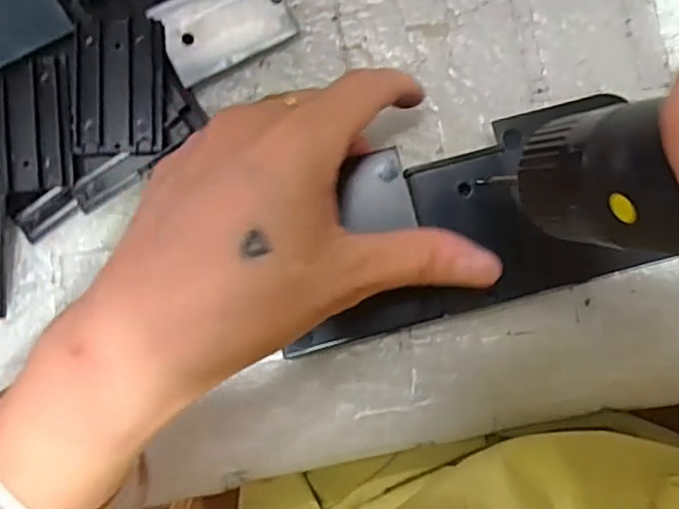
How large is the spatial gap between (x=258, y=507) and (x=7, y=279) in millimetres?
188

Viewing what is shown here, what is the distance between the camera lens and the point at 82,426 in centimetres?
18.1

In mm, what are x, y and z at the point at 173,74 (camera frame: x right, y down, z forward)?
(-70, -77, 274)

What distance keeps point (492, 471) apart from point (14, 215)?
213mm

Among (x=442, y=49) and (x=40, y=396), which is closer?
(x=40, y=396)

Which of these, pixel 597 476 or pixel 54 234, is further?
pixel 54 234

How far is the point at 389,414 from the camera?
0.912 ft

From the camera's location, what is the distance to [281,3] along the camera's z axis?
27.5 cm

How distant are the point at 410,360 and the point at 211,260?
0.12 m

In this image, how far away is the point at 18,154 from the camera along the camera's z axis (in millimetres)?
266

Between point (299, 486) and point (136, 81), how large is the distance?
0.22 m

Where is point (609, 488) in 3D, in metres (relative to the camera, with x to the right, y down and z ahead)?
(0.105, 0.090, 0.253)

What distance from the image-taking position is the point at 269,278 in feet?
0.63

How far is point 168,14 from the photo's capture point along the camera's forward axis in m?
0.27

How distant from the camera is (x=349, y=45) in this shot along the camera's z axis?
283mm

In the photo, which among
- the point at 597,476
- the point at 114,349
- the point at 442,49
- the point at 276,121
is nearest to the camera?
the point at 114,349

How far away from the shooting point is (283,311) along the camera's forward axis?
0.645 ft

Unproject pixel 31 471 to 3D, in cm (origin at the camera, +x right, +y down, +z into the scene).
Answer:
(-8.3, 5.8, 18.4)

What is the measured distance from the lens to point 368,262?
20.9cm

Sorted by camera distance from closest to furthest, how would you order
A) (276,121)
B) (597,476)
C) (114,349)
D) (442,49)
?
(114,349), (276,121), (597,476), (442,49)

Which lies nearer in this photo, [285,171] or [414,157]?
[285,171]

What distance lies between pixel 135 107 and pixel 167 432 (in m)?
0.13
